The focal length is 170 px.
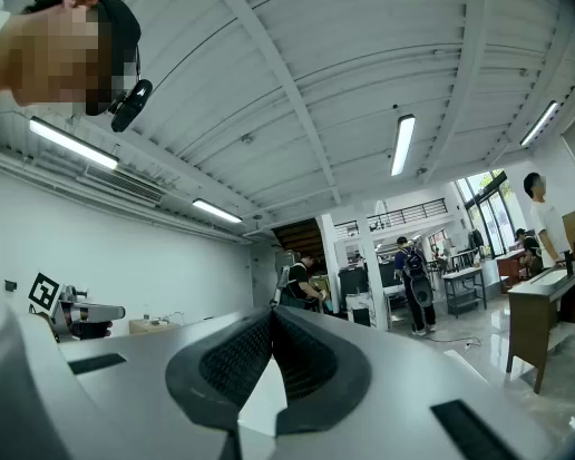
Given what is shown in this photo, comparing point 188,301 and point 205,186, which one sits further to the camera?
point 188,301

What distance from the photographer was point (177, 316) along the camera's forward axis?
264.7 centimetres

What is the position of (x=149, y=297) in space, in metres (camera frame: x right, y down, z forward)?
(-2.431, 1.251, 2.331)

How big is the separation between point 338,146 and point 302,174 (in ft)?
2.43

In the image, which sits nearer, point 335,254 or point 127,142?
point 127,142

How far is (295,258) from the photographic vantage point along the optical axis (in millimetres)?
4161

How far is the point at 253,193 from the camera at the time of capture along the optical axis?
305.4 cm

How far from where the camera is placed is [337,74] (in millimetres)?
1156

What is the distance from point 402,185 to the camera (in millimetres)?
3117

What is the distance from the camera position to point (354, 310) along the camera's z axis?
8.592 feet

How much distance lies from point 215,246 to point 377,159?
406.2cm

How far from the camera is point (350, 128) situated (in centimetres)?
181.1

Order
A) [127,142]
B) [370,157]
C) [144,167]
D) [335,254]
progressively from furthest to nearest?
[335,254], [370,157], [144,167], [127,142]

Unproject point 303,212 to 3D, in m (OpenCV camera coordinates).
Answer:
(0.377, -0.410, 3.853)

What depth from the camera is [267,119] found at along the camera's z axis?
1590 millimetres

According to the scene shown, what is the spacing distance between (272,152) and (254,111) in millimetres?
650

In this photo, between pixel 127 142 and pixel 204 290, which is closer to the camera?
pixel 127 142

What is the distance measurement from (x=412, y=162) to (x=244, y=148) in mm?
2846

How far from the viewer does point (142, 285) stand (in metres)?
2.26

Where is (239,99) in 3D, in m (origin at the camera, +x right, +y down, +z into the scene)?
(-0.441, -1.242, 1.300)

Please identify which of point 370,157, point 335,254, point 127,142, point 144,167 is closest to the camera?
point 127,142

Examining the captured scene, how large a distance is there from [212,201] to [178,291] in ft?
6.48

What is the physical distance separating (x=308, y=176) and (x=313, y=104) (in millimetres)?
1319
